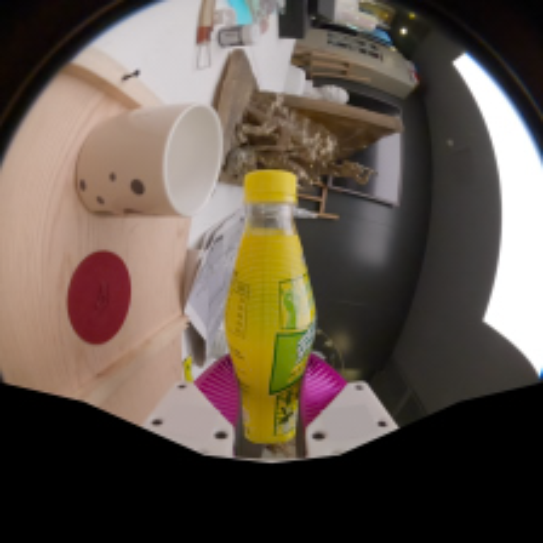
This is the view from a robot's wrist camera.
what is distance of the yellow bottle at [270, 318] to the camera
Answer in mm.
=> Looks like 99 mm.
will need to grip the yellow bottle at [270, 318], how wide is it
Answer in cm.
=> 4.5 cm or so.
